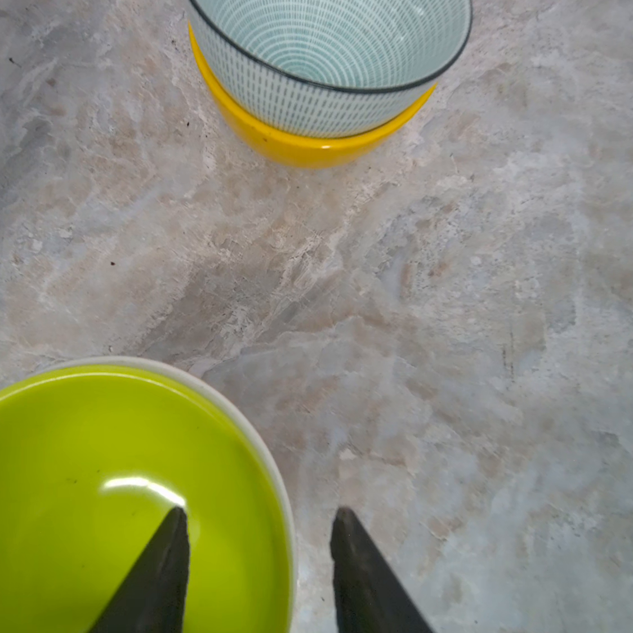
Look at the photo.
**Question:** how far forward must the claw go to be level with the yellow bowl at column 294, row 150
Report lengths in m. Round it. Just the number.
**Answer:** 0.11

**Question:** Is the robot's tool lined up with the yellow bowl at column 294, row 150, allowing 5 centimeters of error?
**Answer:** no

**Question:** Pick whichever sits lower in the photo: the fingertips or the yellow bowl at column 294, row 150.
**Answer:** the fingertips

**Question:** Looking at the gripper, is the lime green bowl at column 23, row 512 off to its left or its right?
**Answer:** left

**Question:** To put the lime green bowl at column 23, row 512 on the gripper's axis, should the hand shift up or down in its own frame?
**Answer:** down

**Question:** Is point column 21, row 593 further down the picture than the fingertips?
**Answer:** yes

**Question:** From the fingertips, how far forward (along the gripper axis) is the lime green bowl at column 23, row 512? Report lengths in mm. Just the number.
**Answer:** 26

